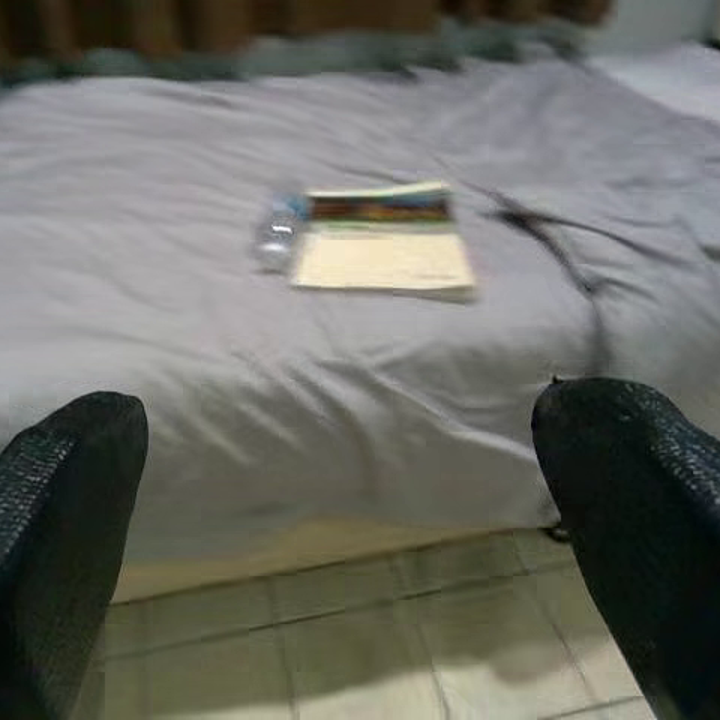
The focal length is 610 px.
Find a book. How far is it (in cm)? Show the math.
Location: (381, 239)
Edges: (300, 241), (461, 241)
Span in the image = 461 - 300 = 161 px
Actual span ≈ 19.7 cm
Depth = focal length * actual span / span in the image = 610 * 19.7 / 161 = 74.6 cm
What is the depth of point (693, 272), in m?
0.641
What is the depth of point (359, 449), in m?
0.620
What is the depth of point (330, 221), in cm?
80.2
